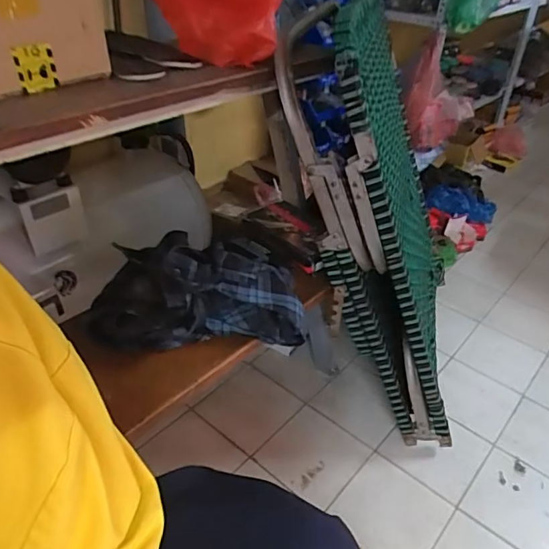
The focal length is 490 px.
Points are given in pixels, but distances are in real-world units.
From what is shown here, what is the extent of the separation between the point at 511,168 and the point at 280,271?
7.470ft

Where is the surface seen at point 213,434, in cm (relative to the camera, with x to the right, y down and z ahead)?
(-14.3, 37.9, 115.2)

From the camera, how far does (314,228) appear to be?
3.370 ft

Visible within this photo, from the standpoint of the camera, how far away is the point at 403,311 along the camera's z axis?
908mm

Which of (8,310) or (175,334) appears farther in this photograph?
(175,334)

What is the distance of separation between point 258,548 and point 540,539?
2.773 feet

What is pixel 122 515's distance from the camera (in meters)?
0.36

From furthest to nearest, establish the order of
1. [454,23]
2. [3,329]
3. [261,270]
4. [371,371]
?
[454,23], [371,371], [261,270], [3,329]

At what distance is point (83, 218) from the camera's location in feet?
3.47

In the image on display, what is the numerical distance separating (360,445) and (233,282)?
595 millimetres

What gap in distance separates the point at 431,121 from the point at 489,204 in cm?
41.9

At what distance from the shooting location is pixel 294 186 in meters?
1.17

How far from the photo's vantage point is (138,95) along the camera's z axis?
2.017 feet

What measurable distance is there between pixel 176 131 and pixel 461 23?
1130mm

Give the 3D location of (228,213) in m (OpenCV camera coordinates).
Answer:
(-0.162, -0.219, 1.759)

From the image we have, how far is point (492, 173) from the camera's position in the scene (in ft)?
8.36

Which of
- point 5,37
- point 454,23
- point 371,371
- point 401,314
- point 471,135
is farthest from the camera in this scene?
point 471,135

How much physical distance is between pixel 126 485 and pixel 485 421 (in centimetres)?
106.7

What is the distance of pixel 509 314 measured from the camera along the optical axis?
1555 millimetres

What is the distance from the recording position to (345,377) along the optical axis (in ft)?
4.25

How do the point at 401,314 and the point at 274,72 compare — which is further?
the point at 401,314

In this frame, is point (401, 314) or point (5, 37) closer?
point (5, 37)

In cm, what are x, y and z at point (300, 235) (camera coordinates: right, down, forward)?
(5.6, -8.3, 103.4)
